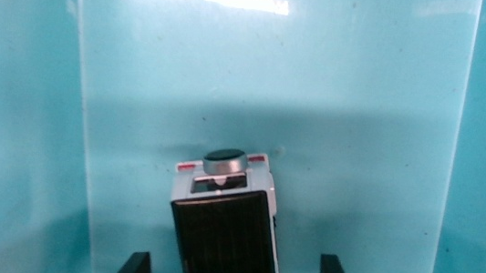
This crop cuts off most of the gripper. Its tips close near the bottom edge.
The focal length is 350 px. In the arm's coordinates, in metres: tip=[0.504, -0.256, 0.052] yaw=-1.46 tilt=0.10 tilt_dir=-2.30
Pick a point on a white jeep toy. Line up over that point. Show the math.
White jeep toy: pixel (230, 262)
Where the gripper would land: (237, 268)
Gap right in the picture: about -0.004 m
Gap up in the picture: about 0.004 m
Picture right, in the arm's axes = (cos(yaw), sin(yaw)) = (cos(-1.46), sin(-1.46)) = (0.111, -0.994)
Picture up, in the arm's axes = (-sin(yaw), cos(yaw)) = (0.994, 0.111)
Move = gap right * picture right + gap up * picture up = -0.004 * (0.111, -0.994) + 0.004 * (0.994, 0.111) = (0.004, 0.004) m
Goal = tip + move = (0.504, -0.256) + (0.004, 0.004) = (0.508, -0.252) m
Distance to move = sqrt(0.004^2 + 0.004^2) = 0.006 m
Lined up to begin with (within 0.02 m)? 0.006 < 0.02, so yes
